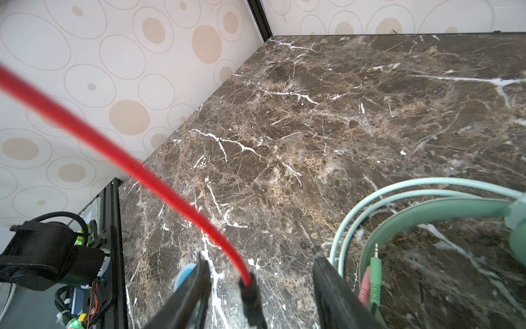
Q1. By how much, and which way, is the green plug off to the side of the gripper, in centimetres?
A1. 9.1 cm to the right

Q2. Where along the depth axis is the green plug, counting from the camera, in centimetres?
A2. ~14.7 cm

